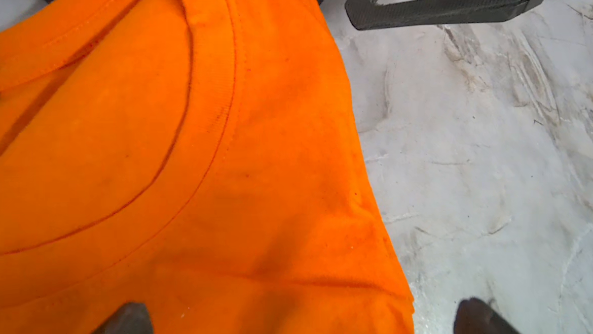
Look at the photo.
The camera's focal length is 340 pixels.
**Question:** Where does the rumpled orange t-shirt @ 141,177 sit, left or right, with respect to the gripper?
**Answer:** Left

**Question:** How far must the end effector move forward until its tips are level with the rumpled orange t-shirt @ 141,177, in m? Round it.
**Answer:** 0.04m

